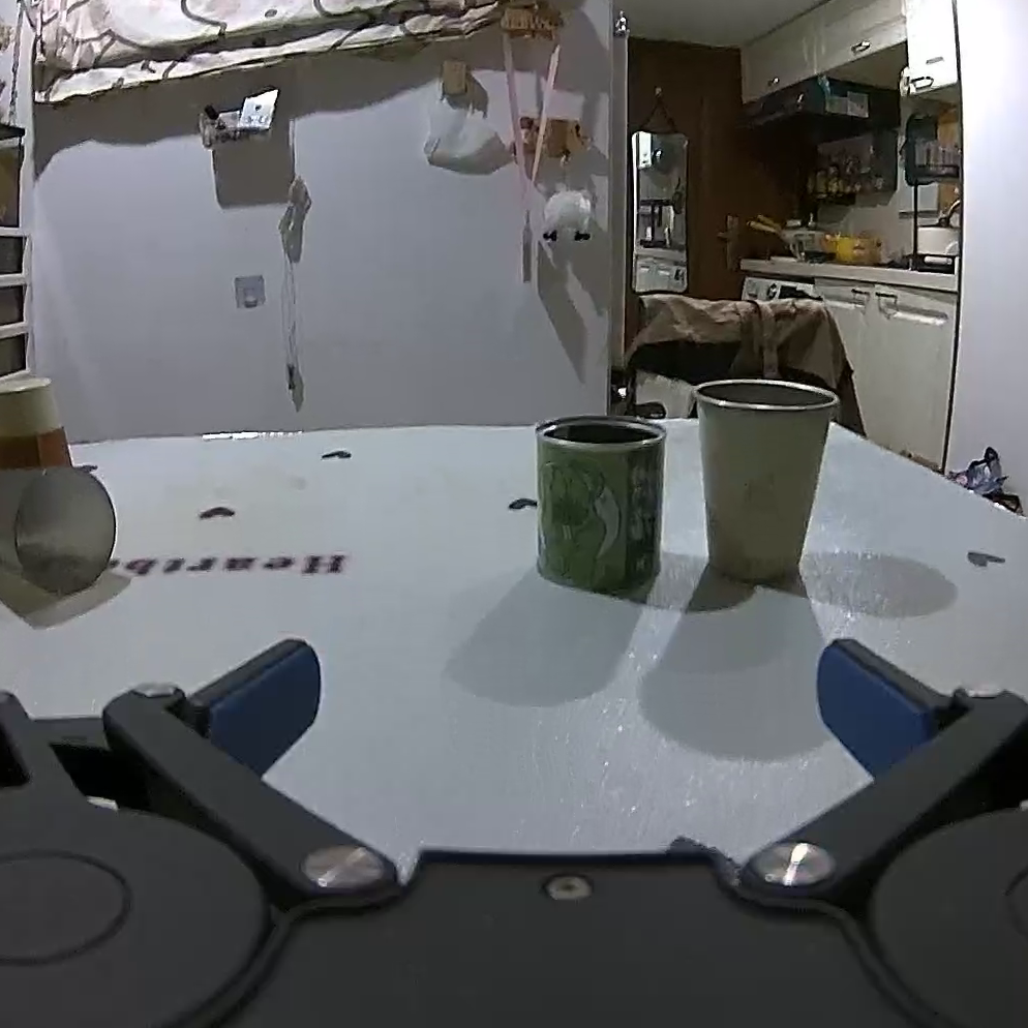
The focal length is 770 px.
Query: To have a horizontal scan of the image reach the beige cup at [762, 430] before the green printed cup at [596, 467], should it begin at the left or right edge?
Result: right
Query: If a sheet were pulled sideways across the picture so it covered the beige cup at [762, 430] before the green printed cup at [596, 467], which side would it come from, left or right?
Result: right
